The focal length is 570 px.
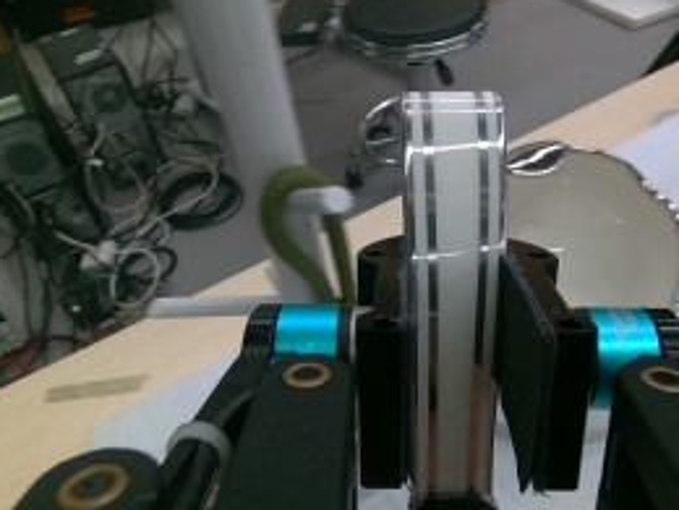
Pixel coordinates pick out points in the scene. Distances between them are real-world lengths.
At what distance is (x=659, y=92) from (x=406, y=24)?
68.0 centimetres

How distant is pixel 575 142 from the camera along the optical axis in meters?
0.522

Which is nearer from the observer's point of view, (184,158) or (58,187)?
(58,187)

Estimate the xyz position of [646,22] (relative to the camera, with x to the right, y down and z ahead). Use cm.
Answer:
(109.4, -83.1, 191.6)

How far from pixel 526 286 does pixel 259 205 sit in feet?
0.359

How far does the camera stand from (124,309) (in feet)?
4.293

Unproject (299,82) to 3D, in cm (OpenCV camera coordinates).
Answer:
(-13.3, -58.9, 196.5)

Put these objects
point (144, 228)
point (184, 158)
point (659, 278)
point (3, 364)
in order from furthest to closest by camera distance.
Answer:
point (184, 158) → point (144, 228) → point (3, 364) → point (659, 278)

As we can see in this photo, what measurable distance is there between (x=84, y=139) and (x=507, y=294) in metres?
1.630

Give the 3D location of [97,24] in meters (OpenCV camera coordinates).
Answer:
(-1.019, -0.979, 2.526)

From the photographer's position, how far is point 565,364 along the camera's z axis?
0.238ft

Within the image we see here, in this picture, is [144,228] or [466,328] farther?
[144,228]

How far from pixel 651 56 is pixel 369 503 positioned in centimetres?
198.2

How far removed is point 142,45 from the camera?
2275 mm

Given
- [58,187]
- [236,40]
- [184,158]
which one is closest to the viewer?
[236,40]

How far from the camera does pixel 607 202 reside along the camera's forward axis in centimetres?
32.1

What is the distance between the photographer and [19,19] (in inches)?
94.92

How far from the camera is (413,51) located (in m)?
1.123

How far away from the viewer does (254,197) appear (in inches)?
7.02

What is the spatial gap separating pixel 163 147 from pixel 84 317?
2.099ft

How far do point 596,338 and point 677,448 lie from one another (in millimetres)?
20

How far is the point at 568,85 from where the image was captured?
174.7 cm
